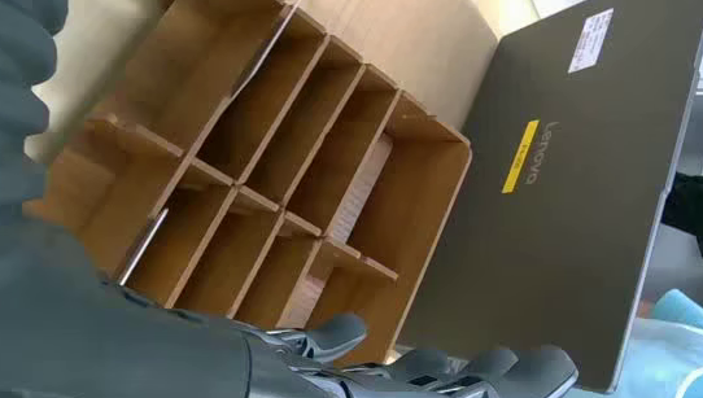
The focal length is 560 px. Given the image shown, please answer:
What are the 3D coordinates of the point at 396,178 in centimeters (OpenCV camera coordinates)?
(3.0, -1.3, 35.9)

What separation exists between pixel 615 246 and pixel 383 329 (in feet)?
0.514

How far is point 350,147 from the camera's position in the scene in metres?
0.318

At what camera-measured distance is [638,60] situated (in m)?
0.401

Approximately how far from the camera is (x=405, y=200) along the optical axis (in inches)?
13.44

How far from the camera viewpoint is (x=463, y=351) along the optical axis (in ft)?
1.260

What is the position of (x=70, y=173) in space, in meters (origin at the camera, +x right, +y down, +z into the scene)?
(-0.136, -0.013, 0.294)

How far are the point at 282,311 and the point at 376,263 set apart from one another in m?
0.056

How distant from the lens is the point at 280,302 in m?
0.280

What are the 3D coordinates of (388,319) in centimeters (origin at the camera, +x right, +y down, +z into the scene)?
(2.1, 6.4, 29.7)

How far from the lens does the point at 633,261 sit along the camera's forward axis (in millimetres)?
315

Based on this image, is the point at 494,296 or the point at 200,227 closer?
the point at 200,227

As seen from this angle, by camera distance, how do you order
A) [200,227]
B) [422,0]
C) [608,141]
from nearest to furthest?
[200,227], [608,141], [422,0]

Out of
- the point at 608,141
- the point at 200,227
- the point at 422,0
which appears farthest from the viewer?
the point at 422,0

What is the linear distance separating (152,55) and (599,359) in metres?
0.297

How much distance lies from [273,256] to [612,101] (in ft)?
0.919

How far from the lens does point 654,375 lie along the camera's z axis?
795mm

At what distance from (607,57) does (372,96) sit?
0.745 feet

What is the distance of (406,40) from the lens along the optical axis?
49.9 centimetres

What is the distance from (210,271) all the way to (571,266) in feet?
0.730

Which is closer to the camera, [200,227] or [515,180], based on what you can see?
[200,227]

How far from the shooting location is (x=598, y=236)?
0.346 meters

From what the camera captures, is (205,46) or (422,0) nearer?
(205,46)
